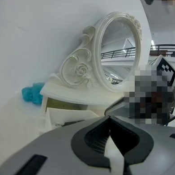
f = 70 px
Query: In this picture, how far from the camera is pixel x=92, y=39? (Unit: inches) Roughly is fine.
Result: That's 12 inches.
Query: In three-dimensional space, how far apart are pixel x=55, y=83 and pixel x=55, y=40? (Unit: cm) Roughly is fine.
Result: Estimated: 19 centimeters.
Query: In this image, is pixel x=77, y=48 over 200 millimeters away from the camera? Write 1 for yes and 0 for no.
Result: 1
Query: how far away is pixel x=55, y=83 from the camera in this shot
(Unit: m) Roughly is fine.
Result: Estimated at 0.29 meters.
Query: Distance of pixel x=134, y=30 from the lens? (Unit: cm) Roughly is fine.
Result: About 40 centimeters.
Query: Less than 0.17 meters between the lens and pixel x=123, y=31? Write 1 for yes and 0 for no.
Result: 0
